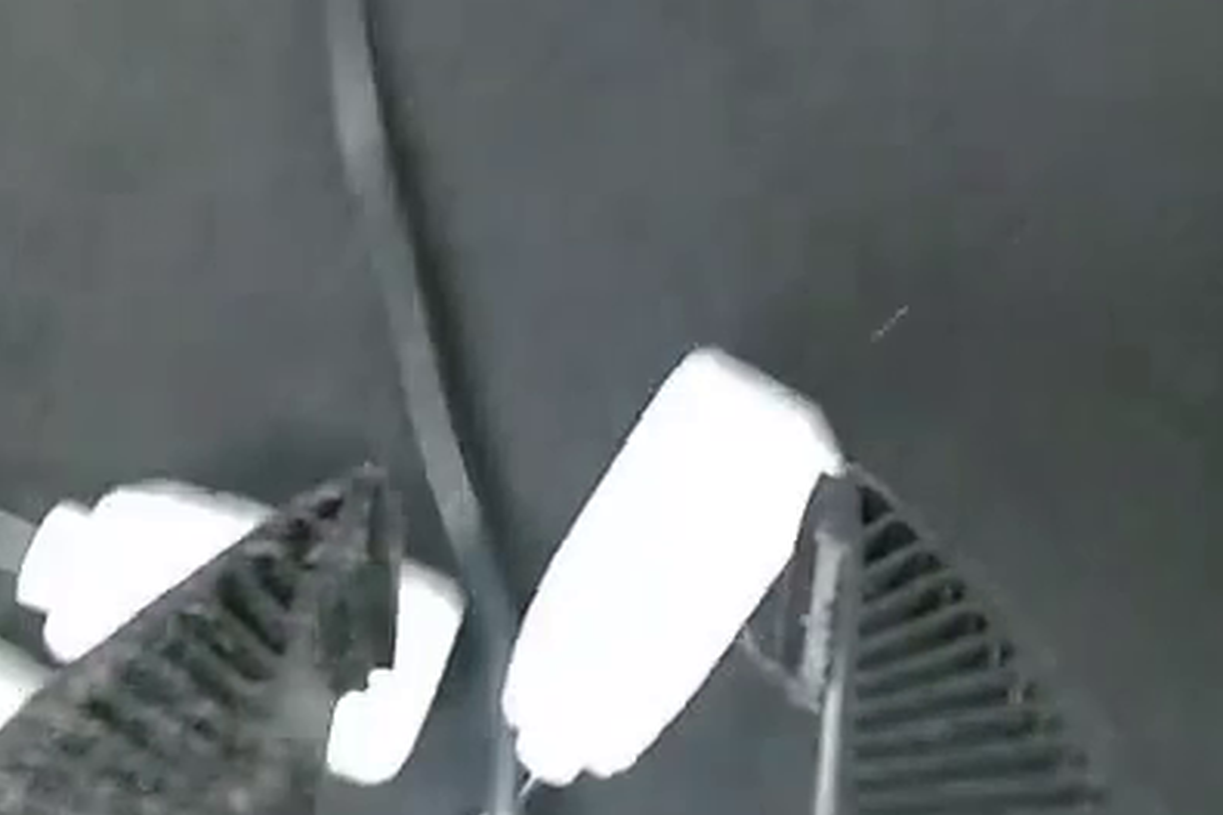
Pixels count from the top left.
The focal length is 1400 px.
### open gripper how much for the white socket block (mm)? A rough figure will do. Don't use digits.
Twenty-four millimetres

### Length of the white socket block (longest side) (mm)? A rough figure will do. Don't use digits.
Sixty-one millimetres

